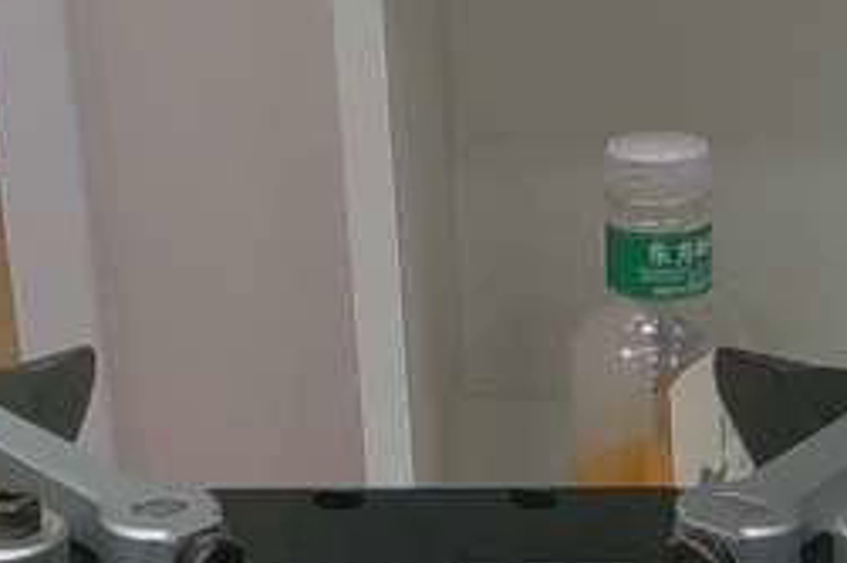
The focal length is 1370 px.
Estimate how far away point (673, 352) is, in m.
0.506
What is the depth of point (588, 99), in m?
0.716
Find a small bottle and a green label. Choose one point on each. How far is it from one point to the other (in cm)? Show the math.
Small bottle: pixel (639, 345), depth ≈ 51.0 cm
Green label: pixel (646, 261), depth ≈ 50.5 cm
Offset across the image ≈ 3.2 cm
Depth offset = 51.0 - 50.5 = 0.5 cm
Distance = √(offset across the image² + depth offset²) = √(3.2² + 0.5²) = 3.2 cm
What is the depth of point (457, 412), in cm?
73.3
